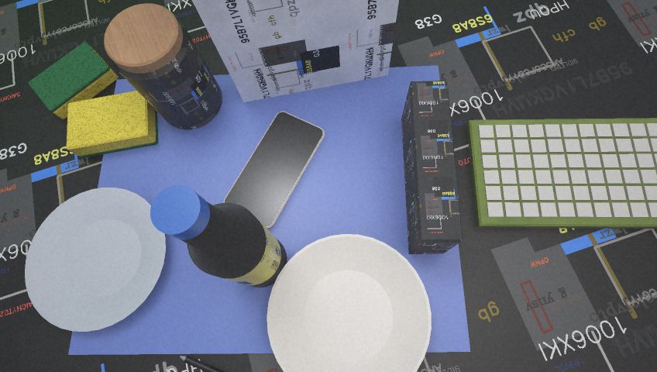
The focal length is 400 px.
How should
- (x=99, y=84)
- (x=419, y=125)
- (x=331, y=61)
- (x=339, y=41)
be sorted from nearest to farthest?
1. (x=419, y=125)
2. (x=339, y=41)
3. (x=331, y=61)
4. (x=99, y=84)

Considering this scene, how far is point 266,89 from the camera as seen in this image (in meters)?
0.500

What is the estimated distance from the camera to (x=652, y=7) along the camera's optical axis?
1.735 feet

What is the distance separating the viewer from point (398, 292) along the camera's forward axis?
1.396 ft

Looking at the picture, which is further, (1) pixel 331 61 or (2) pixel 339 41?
(1) pixel 331 61

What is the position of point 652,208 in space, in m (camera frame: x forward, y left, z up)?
(0.431, -0.350, -0.025)

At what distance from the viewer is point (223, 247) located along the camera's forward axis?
28.6 centimetres

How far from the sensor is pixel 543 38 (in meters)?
0.524

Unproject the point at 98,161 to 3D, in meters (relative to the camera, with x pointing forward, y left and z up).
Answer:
(0.506, 0.291, 0.031)

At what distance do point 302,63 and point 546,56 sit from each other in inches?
12.49

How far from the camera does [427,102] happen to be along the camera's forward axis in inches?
16.10

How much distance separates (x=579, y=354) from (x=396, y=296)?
0.193 metres

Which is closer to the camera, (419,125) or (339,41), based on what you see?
(419,125)

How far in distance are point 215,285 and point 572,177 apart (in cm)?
41.8

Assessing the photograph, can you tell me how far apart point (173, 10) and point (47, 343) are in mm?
455

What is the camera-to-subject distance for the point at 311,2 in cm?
37.8

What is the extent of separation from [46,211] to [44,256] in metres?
0.062

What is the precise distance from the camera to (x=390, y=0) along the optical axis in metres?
0.393

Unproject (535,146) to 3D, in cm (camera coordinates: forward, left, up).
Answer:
(46.0, -23.9, 4.6)

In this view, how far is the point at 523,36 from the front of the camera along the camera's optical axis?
1.728 feet

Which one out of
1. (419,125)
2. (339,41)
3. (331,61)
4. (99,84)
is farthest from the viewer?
(99,84)

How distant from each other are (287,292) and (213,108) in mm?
242
